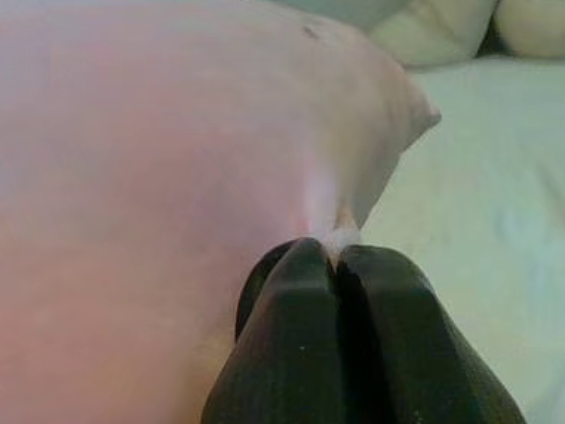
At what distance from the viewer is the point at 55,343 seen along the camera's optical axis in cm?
9.0

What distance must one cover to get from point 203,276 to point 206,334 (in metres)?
0.013

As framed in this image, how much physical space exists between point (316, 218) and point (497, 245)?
0.500 metres

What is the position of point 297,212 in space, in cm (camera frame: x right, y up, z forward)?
(0.3, 0.0, 11.6)

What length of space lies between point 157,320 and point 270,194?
3.6 centimetres

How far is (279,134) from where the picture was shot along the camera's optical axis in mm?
136

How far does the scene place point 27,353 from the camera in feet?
0.291

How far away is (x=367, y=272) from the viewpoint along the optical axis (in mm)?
79

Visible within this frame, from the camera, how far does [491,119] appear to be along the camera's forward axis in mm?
898

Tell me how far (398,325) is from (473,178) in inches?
27.00

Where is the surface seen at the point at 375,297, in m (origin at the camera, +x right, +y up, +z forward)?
(0.011, -0.010, 0.073)

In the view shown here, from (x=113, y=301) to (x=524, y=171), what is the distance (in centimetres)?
70.3

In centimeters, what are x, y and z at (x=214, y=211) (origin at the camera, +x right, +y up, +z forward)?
(-1.3, 0.0, 11.5)

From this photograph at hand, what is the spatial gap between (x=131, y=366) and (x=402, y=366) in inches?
1.71

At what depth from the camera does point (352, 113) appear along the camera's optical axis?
17.0cm

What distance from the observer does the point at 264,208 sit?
116mm

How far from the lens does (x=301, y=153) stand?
0.132 meters

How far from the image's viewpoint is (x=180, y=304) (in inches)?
3.86
